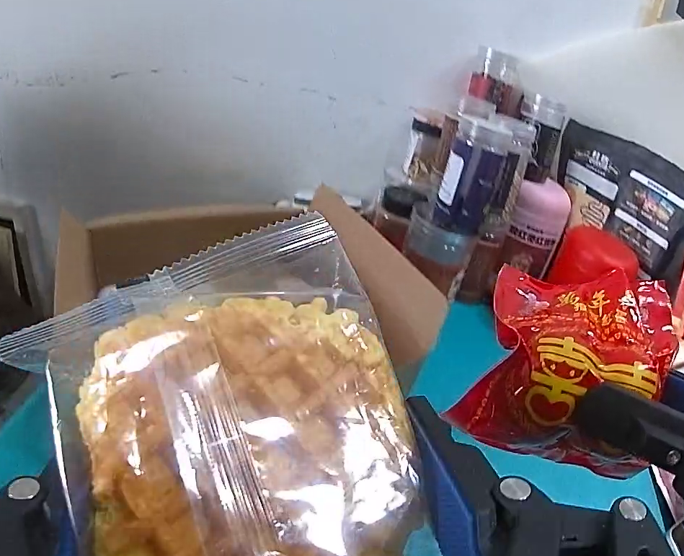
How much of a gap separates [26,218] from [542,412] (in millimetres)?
928

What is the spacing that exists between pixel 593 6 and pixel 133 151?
2.504 feet

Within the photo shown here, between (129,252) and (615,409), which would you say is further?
(129,252)

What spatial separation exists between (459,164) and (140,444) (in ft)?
1.359

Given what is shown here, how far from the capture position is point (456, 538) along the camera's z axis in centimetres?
7.3

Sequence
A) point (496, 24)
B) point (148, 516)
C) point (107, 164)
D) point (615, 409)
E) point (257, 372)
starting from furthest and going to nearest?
1. point (107, 164)
2. point (496, 24)
3. point (615, 409)
4. point (257, 372)
5. point (148, 516)

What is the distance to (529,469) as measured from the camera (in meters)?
0.354

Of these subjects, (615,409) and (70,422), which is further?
(615,409)

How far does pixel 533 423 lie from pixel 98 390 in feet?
0.463

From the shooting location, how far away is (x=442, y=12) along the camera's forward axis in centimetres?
51.7

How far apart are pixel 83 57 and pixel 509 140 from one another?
0.640 meters

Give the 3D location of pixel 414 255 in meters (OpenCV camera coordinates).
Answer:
(0.080, -0.024, 0.485)

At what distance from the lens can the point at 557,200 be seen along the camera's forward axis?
20.10 inches

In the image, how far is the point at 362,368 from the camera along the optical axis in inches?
4.10

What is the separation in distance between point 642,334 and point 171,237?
0.400m

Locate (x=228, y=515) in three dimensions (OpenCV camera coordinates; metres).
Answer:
(-0.019, 0.043, 0.070)

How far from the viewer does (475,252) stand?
0.517 metres

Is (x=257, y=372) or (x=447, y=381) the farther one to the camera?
(x=447, y=381)

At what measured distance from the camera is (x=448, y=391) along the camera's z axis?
1.374 feet

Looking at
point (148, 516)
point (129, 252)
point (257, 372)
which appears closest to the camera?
point (148, 516)

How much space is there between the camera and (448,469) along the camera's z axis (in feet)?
0.278

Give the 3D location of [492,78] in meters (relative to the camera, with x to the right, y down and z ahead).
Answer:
(0.208, -0.259, 0.520)

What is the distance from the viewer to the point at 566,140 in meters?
0.542
